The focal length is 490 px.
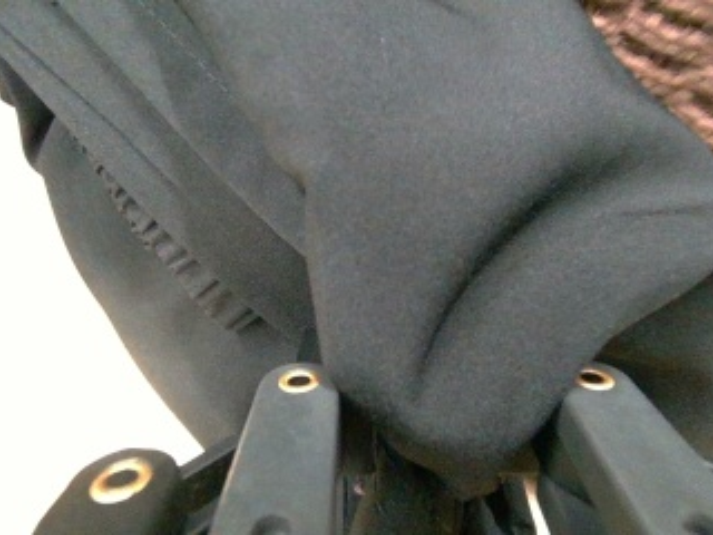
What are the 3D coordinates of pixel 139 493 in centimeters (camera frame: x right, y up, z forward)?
(-2.4, -2.5, 5.5)

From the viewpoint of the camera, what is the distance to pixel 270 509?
0.163 ft

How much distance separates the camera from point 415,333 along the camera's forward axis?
0.073m

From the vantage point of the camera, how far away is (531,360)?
0.225 feet

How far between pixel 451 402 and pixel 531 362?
1.3 centimetres

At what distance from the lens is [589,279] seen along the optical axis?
0.069 metres

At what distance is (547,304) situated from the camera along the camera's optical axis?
7.0 cm

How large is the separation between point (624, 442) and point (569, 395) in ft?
0.035

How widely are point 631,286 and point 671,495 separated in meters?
0.030

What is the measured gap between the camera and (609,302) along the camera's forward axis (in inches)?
2.70

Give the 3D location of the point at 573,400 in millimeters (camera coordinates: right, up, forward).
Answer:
(30, -18, 66)

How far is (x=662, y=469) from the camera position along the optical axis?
52 mm

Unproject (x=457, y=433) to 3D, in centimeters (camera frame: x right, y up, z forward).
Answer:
(1.5, -2.4, 6.9)

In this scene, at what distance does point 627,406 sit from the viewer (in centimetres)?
6.4

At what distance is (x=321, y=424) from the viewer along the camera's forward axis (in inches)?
2.48
